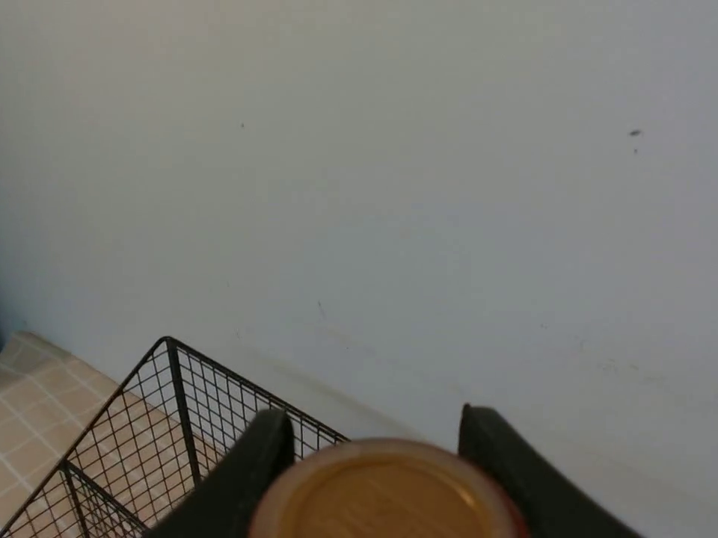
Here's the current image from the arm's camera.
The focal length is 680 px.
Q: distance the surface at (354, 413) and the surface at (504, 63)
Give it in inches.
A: 11.6 in
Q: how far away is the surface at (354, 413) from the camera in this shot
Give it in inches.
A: 20.2 in
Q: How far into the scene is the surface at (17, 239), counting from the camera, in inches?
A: 30.5 in
